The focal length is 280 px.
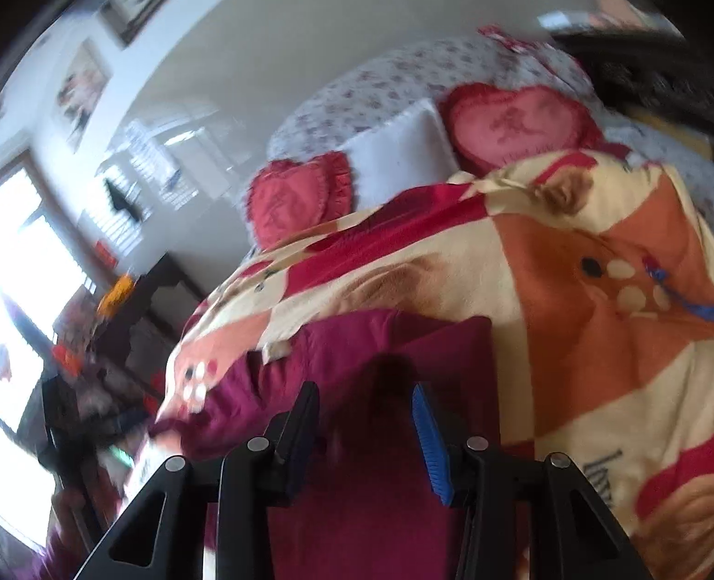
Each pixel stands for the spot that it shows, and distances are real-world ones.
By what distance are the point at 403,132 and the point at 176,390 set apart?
0.819 m

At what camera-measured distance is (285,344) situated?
314mm

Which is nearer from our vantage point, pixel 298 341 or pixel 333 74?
pixel 298 341

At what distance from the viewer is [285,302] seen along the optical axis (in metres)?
0.402

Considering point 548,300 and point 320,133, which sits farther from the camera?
point 320,133

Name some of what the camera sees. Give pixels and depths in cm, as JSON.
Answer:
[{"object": "dark table", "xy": [140, 295], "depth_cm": 137.7}]

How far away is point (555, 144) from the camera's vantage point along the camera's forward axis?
1.536 ft

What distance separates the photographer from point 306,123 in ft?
2.684

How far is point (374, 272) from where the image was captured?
0.329 metres

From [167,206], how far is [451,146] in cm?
159.2

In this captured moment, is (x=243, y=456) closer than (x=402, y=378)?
Yes

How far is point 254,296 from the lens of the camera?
46.9 centimetres

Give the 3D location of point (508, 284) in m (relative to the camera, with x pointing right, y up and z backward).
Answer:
(0.131, 0.007, -0.223)

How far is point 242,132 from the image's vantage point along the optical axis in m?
1.122

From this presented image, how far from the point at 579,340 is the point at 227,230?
1.663 m

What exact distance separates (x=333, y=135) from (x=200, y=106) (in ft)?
2.740

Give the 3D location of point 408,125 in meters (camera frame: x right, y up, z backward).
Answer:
(0.136, 0.444, -0.668)

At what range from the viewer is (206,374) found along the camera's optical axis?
0.424m
